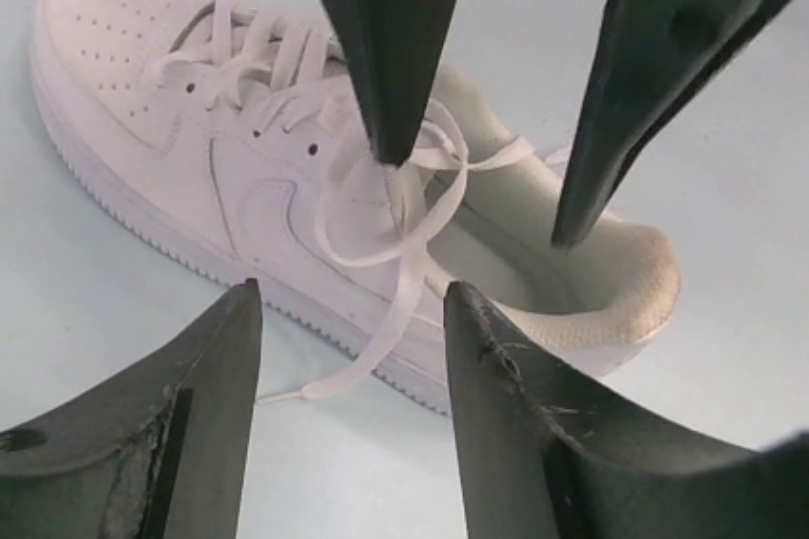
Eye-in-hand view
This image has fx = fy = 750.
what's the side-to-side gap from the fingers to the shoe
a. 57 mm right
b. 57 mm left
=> b.
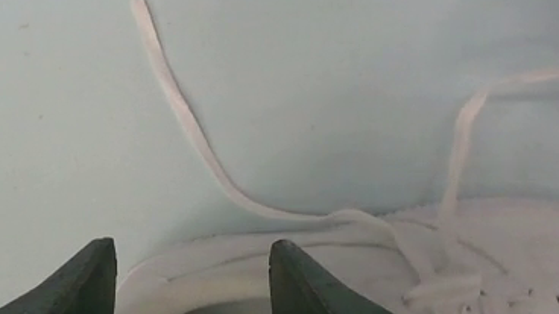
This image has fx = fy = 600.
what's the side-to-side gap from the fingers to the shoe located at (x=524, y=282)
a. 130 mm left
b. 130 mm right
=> b.
